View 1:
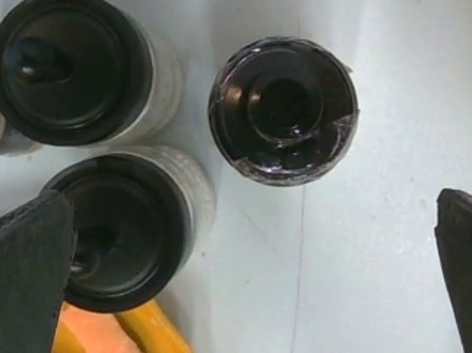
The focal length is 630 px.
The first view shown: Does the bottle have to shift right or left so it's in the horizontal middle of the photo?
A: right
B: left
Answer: A
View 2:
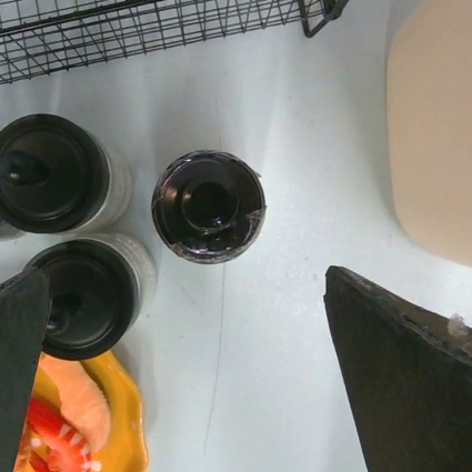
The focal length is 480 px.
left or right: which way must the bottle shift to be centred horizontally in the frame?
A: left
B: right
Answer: B
